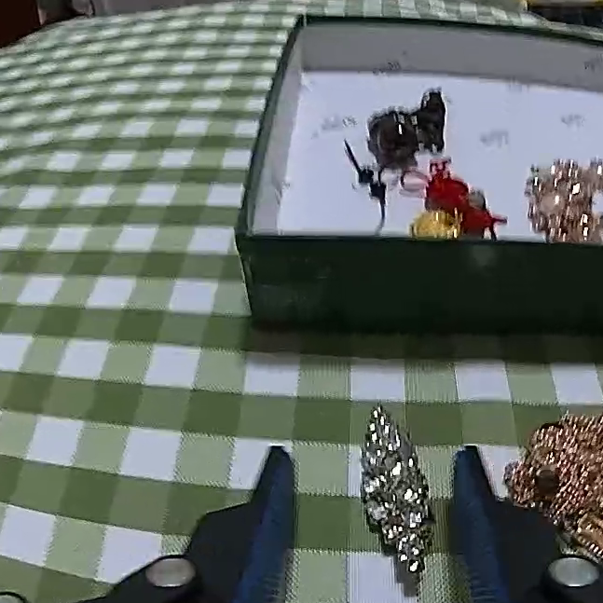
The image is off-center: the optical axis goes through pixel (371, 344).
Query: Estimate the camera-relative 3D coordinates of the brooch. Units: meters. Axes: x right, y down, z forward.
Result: (0.005, 0.037, 0.126)
